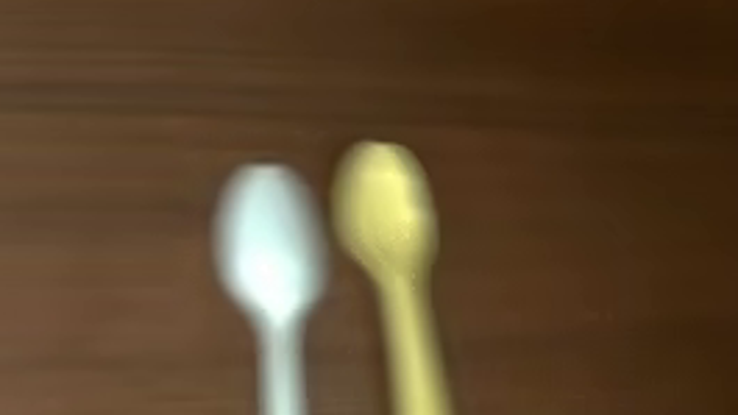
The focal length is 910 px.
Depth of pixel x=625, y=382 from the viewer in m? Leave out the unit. 0.411
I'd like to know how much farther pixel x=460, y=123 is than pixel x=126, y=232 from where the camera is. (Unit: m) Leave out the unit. 0.066
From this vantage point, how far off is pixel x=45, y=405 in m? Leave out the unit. 0.316
